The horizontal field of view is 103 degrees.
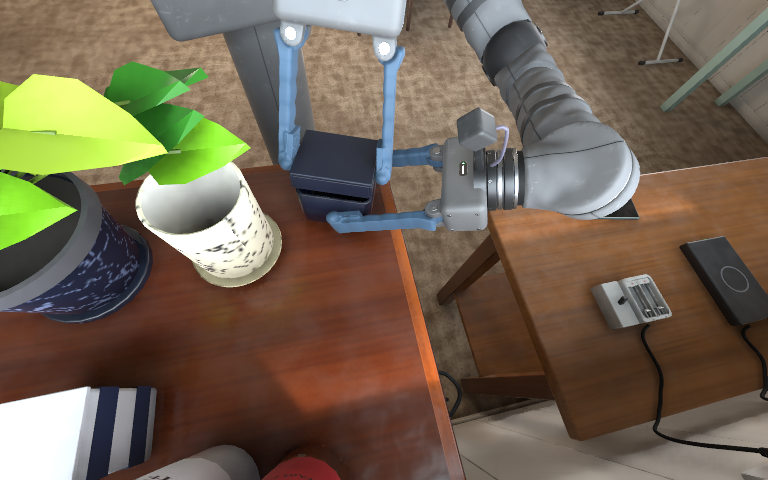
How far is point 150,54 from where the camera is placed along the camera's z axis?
1943 millimetres

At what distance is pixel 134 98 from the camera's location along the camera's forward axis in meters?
0.209

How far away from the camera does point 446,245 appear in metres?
1.532

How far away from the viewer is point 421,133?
1838mm

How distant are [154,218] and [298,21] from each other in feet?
0.662

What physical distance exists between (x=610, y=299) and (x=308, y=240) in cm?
61.5

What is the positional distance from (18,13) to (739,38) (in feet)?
14.353

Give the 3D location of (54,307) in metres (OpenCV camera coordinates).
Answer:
(-0.296, 0.061, 0.275)

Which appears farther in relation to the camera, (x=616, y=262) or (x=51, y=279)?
(x=616, y=262)

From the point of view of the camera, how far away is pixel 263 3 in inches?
19.73

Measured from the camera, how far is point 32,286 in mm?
233

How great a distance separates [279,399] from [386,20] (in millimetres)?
347

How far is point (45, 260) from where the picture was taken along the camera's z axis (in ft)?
0.855

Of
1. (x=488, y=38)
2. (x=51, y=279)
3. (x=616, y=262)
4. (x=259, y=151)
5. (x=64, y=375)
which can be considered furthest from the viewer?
(x=259, y=151)

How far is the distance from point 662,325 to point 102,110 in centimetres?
91.7

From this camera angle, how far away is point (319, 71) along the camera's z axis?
1999 mm

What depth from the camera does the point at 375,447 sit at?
0.294 m

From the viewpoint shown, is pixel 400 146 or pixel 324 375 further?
pixel 400 146

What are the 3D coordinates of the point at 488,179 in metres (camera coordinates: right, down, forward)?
(0.102, -0.059, 0.298)

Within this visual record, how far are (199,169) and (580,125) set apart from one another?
0.317 meters

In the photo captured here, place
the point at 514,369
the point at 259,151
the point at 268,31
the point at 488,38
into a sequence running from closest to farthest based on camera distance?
the point at 488,38 < the point at 268,31 < the point at 514,369 < the point at 259,151

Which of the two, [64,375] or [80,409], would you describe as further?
[64,375]

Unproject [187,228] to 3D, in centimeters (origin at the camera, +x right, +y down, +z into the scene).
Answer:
(-20.6, -1.2, 32.0)
